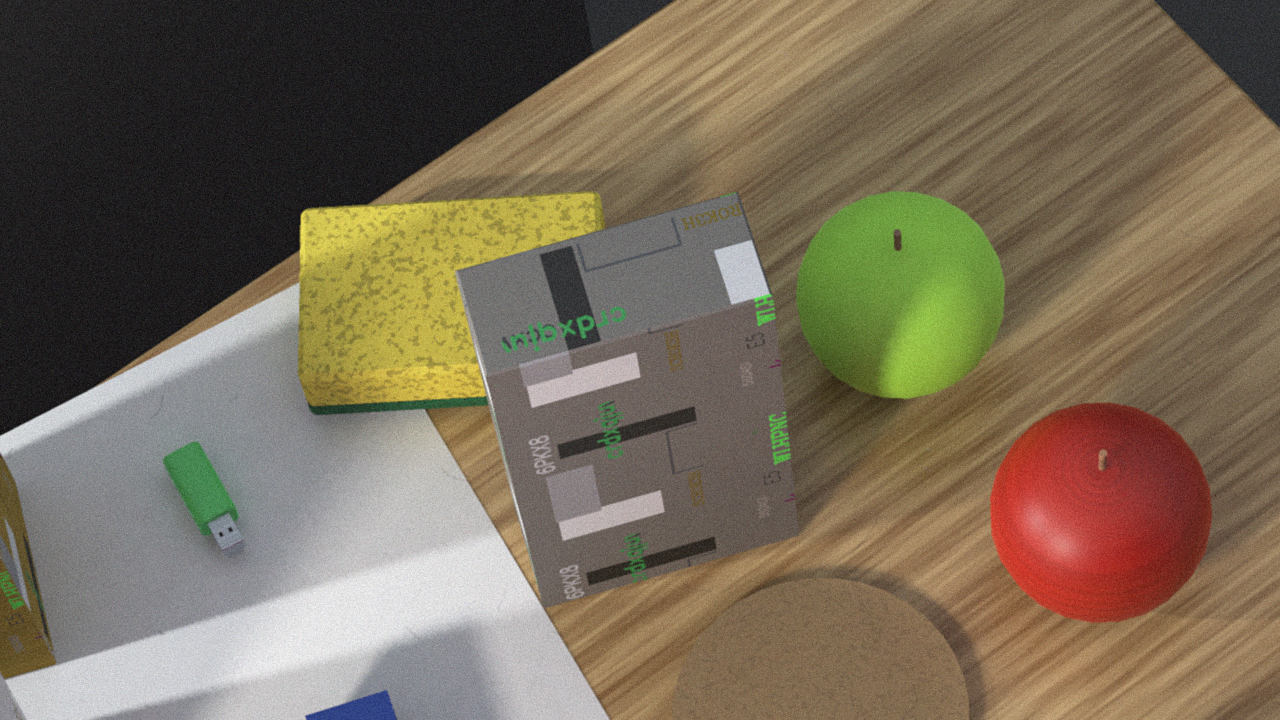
In this image, the depth of the plug at (x=205, y=496) is roughly 1.3 metres.
The scene depth at the sponge at (x=408, y=294) is 1.3 metres.
The actual distance between the plug at (x=205, y=496) and the sponge at (x=408, y=294) is close to 0.1 metres.
The 3D distance between the box at (x=636, y=397) and the spot at pixel (x=371, y=44) comes to 0.8 metres.
Of the box at (x=636, y=397) and the spot at pixel (x=726, y=164), the more distant from the viewpoint is the spot at pixel (x=726, y=164).
The 3D distance between the spot at pixel (x=1266, y=71) and the spot at pixel (x=823, y=529) comes to 0.9 metres.
Comparing the spot at pixel (x=420, y=582) and the spot at pixel (x=371, y=44), the more distant object is the spot at pixel (x=371, y=44).
